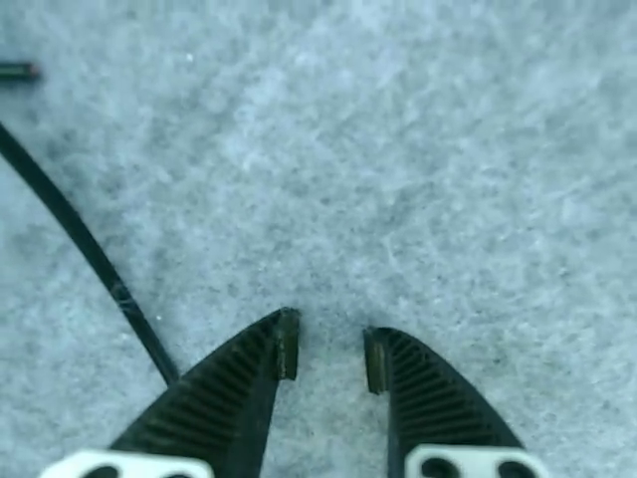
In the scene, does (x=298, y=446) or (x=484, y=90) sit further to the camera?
(x=298, y=446)

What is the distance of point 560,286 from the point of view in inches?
5.39

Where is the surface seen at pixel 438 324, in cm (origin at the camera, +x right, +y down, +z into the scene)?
(3.5, 2.7, 14.4)

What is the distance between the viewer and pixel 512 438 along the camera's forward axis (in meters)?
0.084

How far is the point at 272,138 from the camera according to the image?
13.0 cm

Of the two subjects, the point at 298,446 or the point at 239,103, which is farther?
the point at 298,446

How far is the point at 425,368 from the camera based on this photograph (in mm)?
106

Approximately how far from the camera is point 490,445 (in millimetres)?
82

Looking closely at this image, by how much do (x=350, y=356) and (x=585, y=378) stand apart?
0.076 m

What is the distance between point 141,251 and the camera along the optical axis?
14.4 cm

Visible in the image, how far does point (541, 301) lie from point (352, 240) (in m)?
0.061

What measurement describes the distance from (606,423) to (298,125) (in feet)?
0.459

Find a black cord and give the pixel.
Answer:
(81, 240)

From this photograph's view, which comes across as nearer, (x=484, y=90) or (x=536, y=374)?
(x=484, y=90)

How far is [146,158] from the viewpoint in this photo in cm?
13.5

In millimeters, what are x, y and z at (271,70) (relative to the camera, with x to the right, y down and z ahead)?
(-16, -47, 124)

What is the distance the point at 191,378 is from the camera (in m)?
0.095

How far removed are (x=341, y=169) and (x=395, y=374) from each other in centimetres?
5.9
